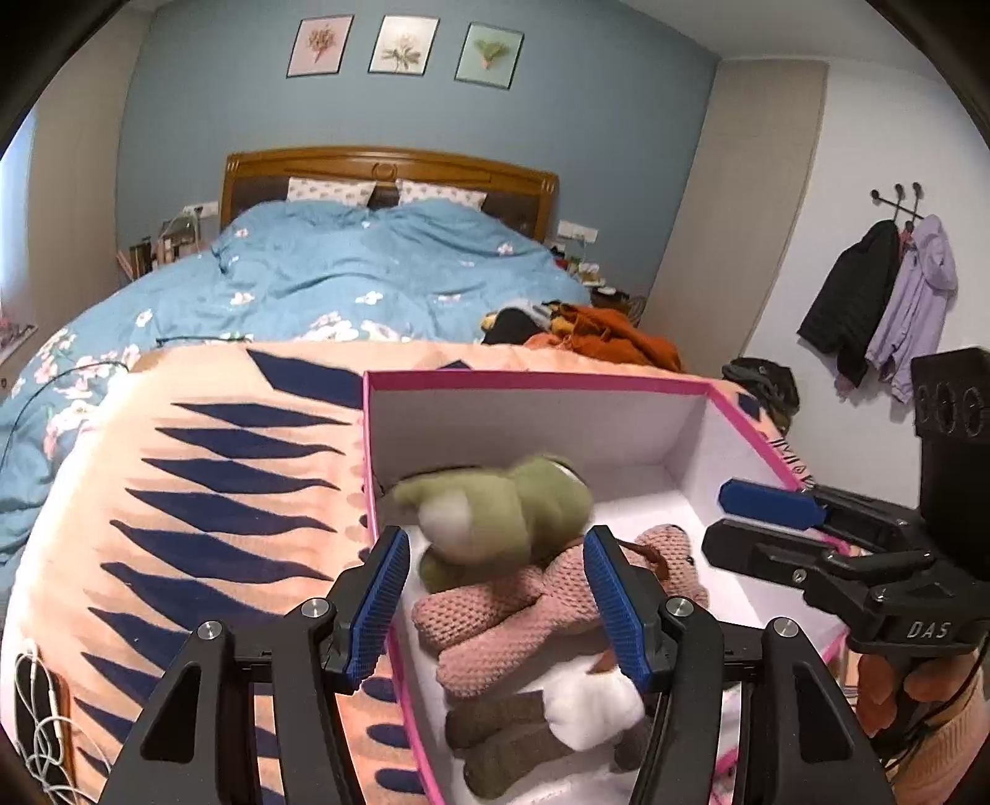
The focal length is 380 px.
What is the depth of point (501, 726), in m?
0.146
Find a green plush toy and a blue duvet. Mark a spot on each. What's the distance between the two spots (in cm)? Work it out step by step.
Green plush toy: pixel (486, 524), depth ≈ 19.3 cm
Blue duvet: pixel (301, 269), depth ≈ 92.5 cm
Difference across the image ≈ 77.7 cm
Depth difference = 92.5 - 19.3 = 73.2 cm
Distance = √(difference across the image² + depth difference²) = √(77.7² + 73.2²) = 106.7 cm
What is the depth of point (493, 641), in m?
0.177
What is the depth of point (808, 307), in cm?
117.8
